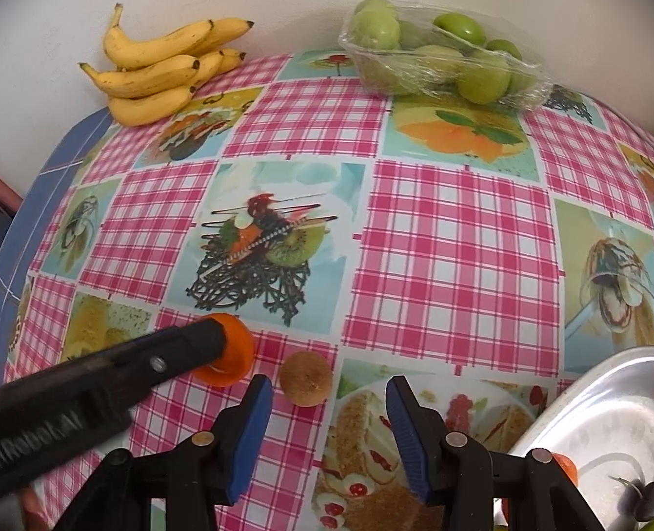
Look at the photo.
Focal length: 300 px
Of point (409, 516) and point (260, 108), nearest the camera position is point (409, 516).
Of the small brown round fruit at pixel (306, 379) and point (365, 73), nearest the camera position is the small brown round fruit at pixel (306, 379).
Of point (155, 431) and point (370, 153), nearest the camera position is point (155, 431).
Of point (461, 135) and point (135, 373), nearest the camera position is point (135, 373).
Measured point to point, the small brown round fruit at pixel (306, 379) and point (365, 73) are twenty-three centimetres apart.
